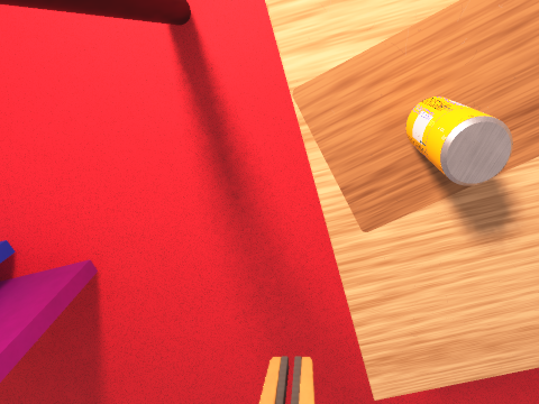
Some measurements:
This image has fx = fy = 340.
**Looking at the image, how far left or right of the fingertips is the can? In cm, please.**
right 13.2

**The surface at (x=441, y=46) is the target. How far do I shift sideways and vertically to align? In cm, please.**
right 14.4; up 9.8

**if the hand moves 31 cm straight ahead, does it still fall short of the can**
No.

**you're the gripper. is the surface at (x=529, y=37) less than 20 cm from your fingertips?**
No.

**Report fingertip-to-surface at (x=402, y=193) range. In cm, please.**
37.2

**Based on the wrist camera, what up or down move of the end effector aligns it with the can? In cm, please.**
up 2.1

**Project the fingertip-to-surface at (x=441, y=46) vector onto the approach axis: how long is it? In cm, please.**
34.0

